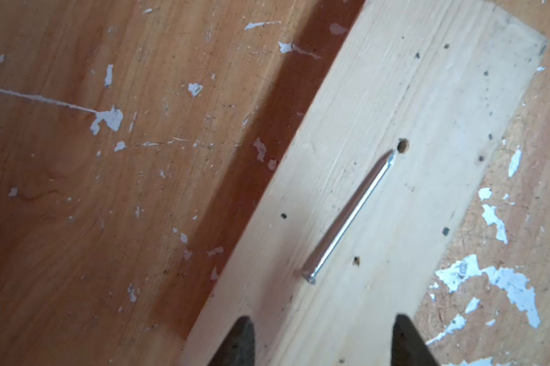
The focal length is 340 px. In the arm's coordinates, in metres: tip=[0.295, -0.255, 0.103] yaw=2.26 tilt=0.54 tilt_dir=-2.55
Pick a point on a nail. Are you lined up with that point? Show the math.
Nail: at (349, 214)
Spot straight below the gripper: (317, 281)
Error right in the image ≈ 0.013 m
Error up in the image ≈ 0.024 m
Image right, in the arm's axes = (cos(yaw), sin(yaw)) = (cos(2.26), sin(2.26)) = (-0.636, 0.772)
Image up, in the arm's axes = (-sin(yaw), cos(yaw)) = (-0.772, -0.636)
Move = error right × image right + error up × image up = 0.013 × (-0.636, 0.772) + 0.024 × (-0.772, -0.636) = (-0.027, -0.005) m
Goal = tip + move = (0.295, -0.255) + (-0.027, -0.005) = (0.268, -0.260) m
Length of the move = √((-0.027)² + (-0.005)²) = 0.027 m
Lined up (within 0.02 m)? 0.027 ≥ 0.02, so no
